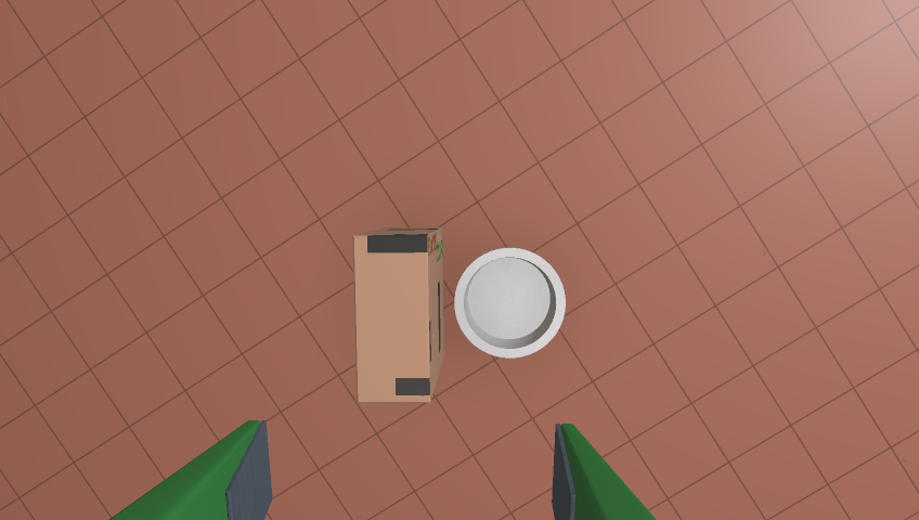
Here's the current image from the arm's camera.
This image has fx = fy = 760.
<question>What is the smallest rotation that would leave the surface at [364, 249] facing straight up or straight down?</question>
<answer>About 0 degrees</answer>
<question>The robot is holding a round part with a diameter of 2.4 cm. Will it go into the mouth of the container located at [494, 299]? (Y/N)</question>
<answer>Y</answer>
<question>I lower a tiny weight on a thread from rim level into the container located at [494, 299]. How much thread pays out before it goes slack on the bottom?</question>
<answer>About 1.8 cm</answer>
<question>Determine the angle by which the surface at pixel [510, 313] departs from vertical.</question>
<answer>About 90 degrees</answer>
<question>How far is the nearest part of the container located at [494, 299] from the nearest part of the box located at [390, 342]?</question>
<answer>About 0.7 cm</answer>
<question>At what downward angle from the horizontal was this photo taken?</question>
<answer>About 85 degrees</answer>
